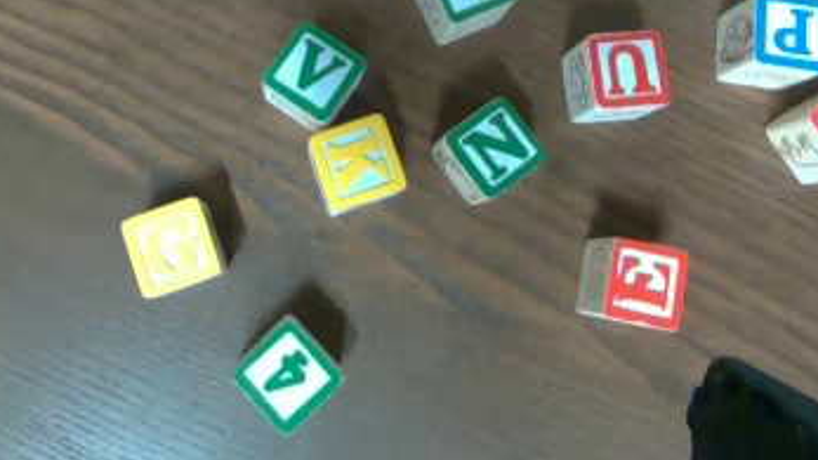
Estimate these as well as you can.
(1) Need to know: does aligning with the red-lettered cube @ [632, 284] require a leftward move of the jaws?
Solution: No.
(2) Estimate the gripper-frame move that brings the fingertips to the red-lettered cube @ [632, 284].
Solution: 118 mm right, 103 mm down and 159 mm forward.
